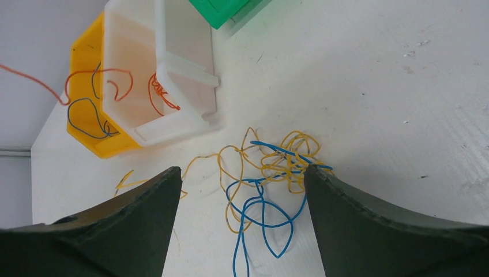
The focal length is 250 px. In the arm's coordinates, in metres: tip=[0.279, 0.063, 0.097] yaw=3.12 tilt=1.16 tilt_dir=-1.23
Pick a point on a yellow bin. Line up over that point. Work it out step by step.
Yellow bin: pixel (92, 128)
Where the gripper would land: (301, 169)
Error right in the image ≈ -0.316 m
Error up in the image ≈ 0.065 m
Image right, in the arm's axes = (cos(yaw), sin(yaw)) = (cos(3.12), sin(3.12)) = (-1.000, 0.022)
Image up, in the arm's axes = (-sin(yaw), cos(yaw)) = (-0.022, -1.000)
Move = error right × image right + error up × image up = -0.316 × (-1.000, 0.022) + 0.065 × (-0.022, -1.000) = (0.315, -0.072) m
New position = tip + move = (0.279, 0.063) + (0.315, -0.072) = (0.594, -0.009) m
Length of the move = √(0.315² + (-0.072)²) = 0.323 m
Lined up already (within 0.02 m)? 0.323 ≥ 0.02, so no
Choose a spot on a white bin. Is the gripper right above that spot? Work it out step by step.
White bin: pixel (157, 32)
Where the gripper would land: (301, 169)
Error right in the image ≈ -0.104 m
Error up in the image ≈ 0.129 m
Image right, in the arm's axes = (cos(yaw), sin(yaw)) = (cos(3.12), sin(3.12)) = (-1.000, 0.022)
Image up, in the arm's axes = (-sin(yaw), cos(yaw)) = (-0.022, -1.000)
Move = error right × image right + error up × image up = -0.104 × (-1.000, 0.022) + 0.129 × (-0.022, -1.000) = (0.101, -0.131) m
New position = tip + move = (0.279, 0.063) + (0.101, -0.131) = (0.380, -0.068) m
Length of the move = √(0.101² + (-0.131)²) = 0.165 m
Lined up (within 0.02 m)? 0.165 ≥ 0.02, so no
